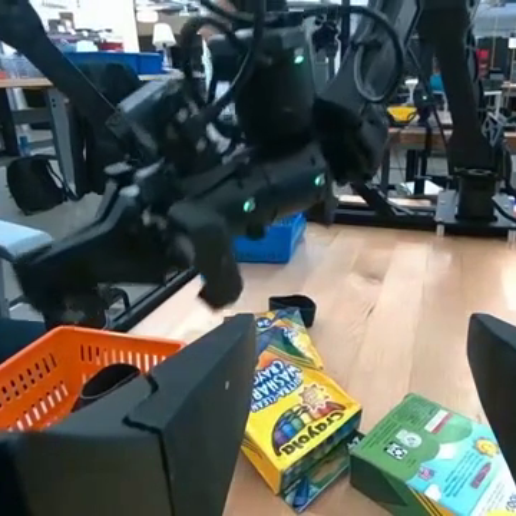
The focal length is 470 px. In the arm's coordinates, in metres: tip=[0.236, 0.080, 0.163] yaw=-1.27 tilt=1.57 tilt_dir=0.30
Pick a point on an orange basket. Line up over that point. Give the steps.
Orange basket: at (22, 399)
Where the gripper would land: below the picture
Gap right in the picture ≈ -0.218 m
Gap up in the picture ≈ 0.166 m
Picture right, in the arm's axes = (cos(yaw), sin(yaw)) = (cos(-1.27), sin(-1.27)) = (0.296, -0.955)
Picture up, in the arm's axes = (-sin(yaw), cos(yaw)) = (0.955, 0.296)
Move = gap right * picture right + gap up * picture up = -0.218 * (0.296, -0.955) + 0.166 * (0.955, 0.296) = (0.094, 0.257) m
New position = tip + move = (0.236, 0.080) + (0.094, 0.257) = (0.330, 0.337) m
Length of the move = sqrt(0.094^2 + 0.257^2) = 0.274 m
Already lined up (within 0.02 m)? 0.274 >= 0.02, so no
